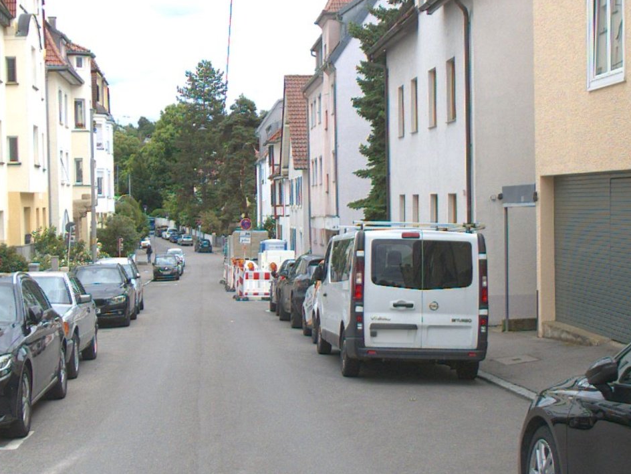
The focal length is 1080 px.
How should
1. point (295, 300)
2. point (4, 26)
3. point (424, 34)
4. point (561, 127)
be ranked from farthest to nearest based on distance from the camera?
point (4, 26) > point (424, 34) > point (295, 300) > point (561, 127)

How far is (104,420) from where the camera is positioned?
10.8 metres

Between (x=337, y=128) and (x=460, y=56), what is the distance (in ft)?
74.1

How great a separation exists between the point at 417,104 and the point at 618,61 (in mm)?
13568

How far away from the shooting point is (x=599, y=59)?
53.5 feet

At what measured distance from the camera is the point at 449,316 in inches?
565

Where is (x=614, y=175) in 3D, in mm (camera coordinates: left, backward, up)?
(-4431, -16434, 868)

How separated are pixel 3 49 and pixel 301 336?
26430 mm

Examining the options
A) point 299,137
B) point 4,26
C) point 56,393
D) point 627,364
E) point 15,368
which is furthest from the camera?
point 299,137

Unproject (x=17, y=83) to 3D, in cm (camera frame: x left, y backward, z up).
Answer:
(1244, -4433, 611)

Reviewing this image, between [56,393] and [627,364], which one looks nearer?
[627,364]

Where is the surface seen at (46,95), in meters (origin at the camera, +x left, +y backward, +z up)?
(13.17, -52.14, 6.61)

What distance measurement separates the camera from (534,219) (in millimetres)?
22847

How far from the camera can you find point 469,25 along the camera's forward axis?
22.8m

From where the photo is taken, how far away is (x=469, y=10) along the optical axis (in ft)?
75.0

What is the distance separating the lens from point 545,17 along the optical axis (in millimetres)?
18587

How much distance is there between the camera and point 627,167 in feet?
52.3

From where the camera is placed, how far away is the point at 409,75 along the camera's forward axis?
2954cm

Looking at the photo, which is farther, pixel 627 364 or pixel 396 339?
pixel 396 339

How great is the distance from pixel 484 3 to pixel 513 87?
176 cm

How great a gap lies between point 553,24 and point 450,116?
7.08 meters

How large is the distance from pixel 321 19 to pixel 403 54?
67.3 feet

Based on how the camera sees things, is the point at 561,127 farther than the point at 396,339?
Yes
